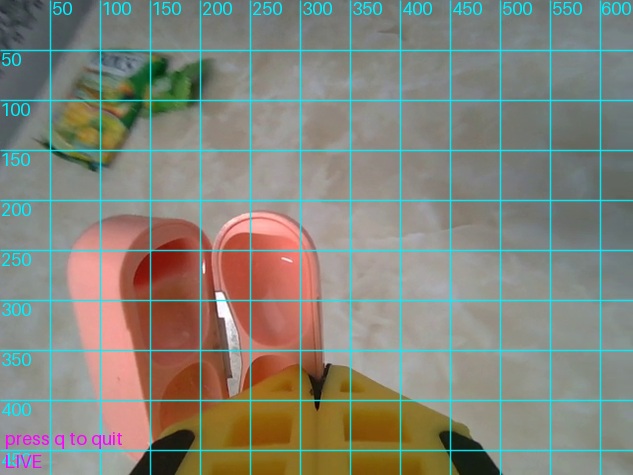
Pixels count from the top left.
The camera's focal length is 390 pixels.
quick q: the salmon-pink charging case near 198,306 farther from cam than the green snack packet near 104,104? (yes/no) no
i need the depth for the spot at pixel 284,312 9cm
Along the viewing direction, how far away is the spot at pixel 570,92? 24cm
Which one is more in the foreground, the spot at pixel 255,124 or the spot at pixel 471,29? the spot at pixel 471,29
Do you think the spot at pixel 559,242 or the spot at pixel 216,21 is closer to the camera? the spot at pixel 559,242
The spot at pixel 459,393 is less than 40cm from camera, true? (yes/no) yes
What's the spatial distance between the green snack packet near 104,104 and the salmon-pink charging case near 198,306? 43cm
